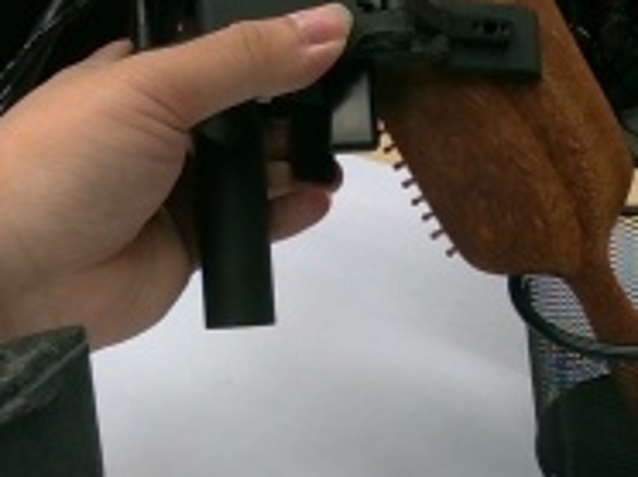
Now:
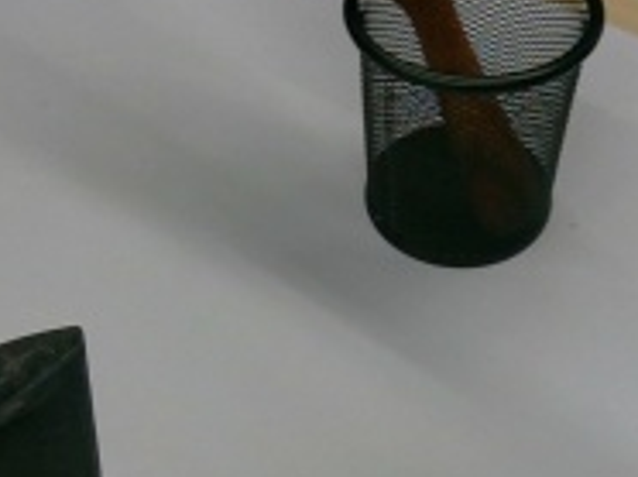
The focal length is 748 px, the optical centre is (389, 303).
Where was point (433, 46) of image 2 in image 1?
[600, 315]
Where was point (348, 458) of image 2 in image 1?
out of view
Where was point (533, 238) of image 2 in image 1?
out of view
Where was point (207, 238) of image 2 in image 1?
out of view
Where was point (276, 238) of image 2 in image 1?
out of view
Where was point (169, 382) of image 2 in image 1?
out of view
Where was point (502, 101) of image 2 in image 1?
out of view
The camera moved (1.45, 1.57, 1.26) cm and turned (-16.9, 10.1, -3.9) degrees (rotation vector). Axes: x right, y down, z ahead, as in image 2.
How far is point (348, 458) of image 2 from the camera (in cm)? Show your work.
Same point in image 1: out of view, so can't triangulate
Depth by eye ≈ 26.6 cm
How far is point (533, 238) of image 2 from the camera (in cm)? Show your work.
Same point in image 1: out of view, so can't triangulate
Depth by eye ≈ 32.0 cm
